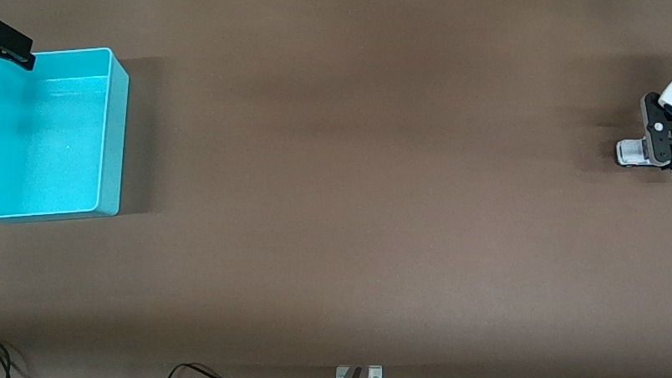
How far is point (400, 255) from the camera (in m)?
1.03
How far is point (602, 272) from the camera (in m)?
1.02
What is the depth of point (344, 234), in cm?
104.0
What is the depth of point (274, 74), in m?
1.15
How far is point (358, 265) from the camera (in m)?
1.02
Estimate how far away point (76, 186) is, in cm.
106.3
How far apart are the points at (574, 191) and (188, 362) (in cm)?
78.5
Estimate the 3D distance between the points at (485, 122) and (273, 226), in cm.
47.0
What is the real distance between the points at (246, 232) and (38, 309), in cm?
39.7
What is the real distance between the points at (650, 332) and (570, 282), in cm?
16.1
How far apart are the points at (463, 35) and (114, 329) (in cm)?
89.4
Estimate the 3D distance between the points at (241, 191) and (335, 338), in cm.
33.0
